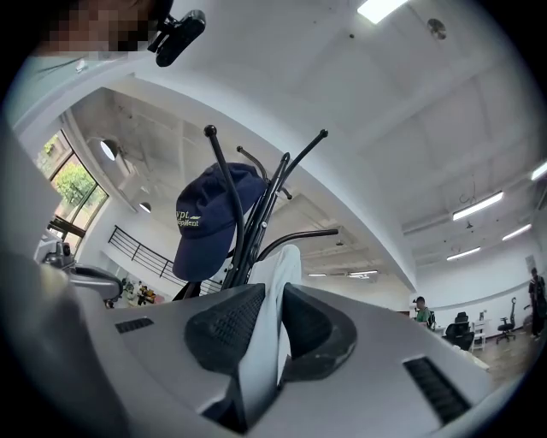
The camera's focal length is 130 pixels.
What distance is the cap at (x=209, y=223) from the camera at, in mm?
205 mm
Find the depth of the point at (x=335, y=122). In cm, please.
166.4 cm
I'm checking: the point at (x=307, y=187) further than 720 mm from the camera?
Yes
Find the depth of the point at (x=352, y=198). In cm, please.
121.1 cm
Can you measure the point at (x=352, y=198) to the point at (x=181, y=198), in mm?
1419 mm
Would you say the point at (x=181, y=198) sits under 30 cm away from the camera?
Yes
